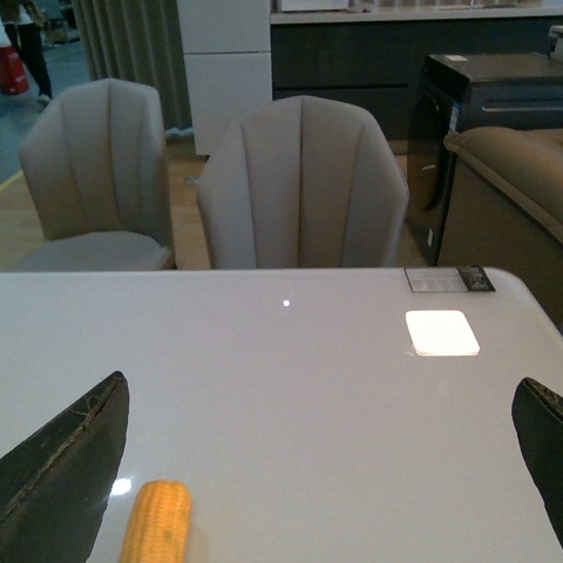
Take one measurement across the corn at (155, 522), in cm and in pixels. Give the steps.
True span ≈ 5.3 cm
Edges: (129, 518), (190, 528)
Span in pixels = √((190 - 129)² + (528 - 518)²) = 62 px
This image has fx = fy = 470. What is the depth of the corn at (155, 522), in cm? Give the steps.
Depth = focal length × true span / span in pixels = 470 × 5.3 / 62 = 40.2 cm
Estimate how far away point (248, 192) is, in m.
1.026
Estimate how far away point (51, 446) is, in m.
0.075
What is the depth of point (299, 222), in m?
1.067
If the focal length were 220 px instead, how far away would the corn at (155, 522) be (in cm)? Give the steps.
Depth = focal length × true span / span in pixels = 220 × 5.3 / 62 = 18.8 cm
